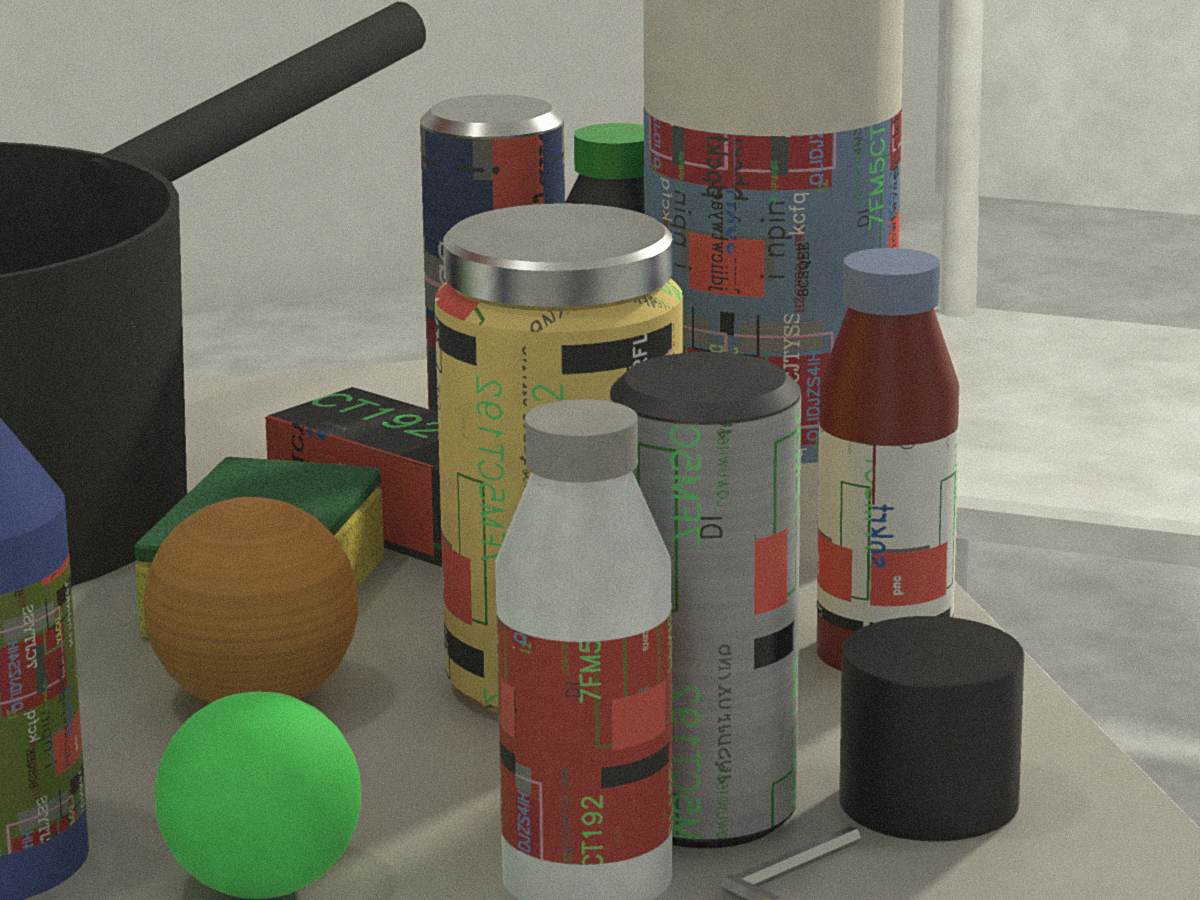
**Question:** Please tell me the depth of the can at (x=726, y=582) as seen from the camera.
**Answer:** Approximately 90.9 cm.

**Question:** camera to the spot at pixel (x=730, y=759) distance pls
**Answer:** Approximately 92.7 cm.

**Question:** Calculate the distance from the cylinder at (x=931, y=727) to the hex key at (x=786, y=865).
**Answer:** Approximately 5.7 cm.

**Question:** Give me the range from the camera to the bottle at (x=886, y=452).
**Answer:** Approximately 102.7 cm.

**Question:** Estimate the distance that separates the spot at pixel (x=777, y=84) and the can at (x=726, y=582).
**Answer:** Approximately 23.4 cm.

**Question:** Camera distance of the cylinder at (x=931, y=727)?
**Answer:** Approximately 93.0 cm.

**Question:** I'm checking: the spot at pixel (x=777, y=84) further than 50 cm from the camera? Answer yes or no.
**Answer:** Yes.

**Question:** For the log: distance between the spot at pixel (x=227, y=496) and the bottle at (x=886, y=452)?
**Answer:** Approximately 23.4 cm.

